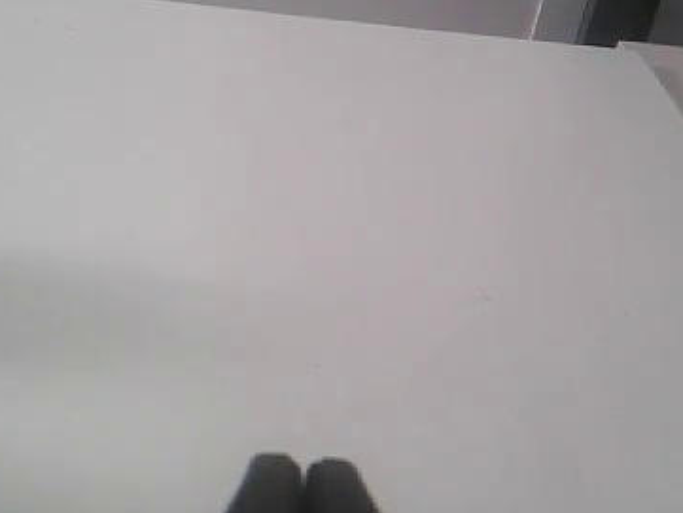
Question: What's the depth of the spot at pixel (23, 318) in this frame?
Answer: 0.400 metres

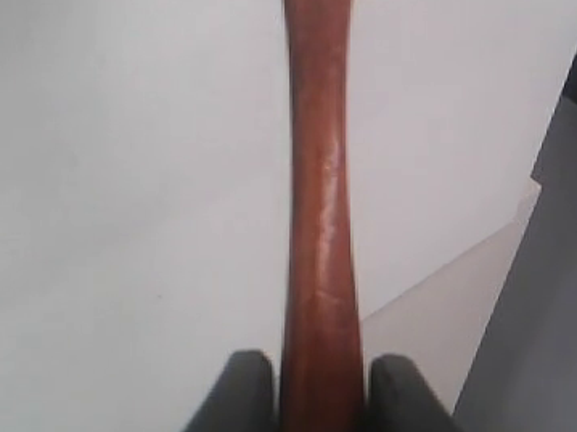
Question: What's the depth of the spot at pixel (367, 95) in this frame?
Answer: 0.433 metres

